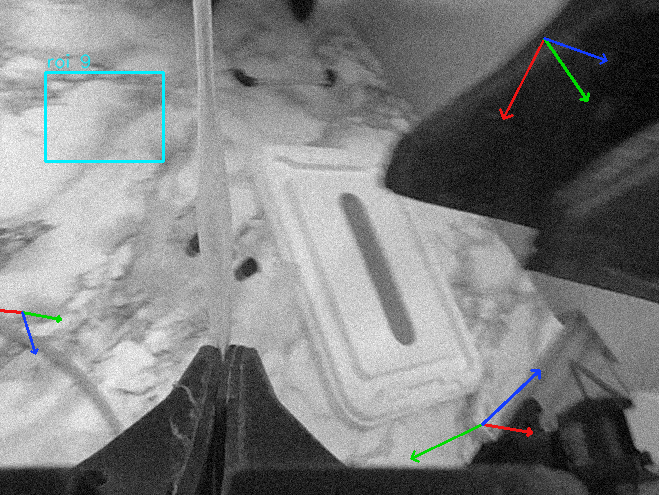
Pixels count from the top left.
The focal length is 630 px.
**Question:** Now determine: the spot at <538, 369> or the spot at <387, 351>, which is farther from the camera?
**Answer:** spot at <538, 369>

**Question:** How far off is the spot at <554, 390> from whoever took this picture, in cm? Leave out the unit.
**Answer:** 77.0

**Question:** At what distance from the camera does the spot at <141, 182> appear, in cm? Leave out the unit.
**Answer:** 52.3

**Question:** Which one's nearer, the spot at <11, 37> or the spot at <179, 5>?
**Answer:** spot at <11, 37>

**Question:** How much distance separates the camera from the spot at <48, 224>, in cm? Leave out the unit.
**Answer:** 44.8

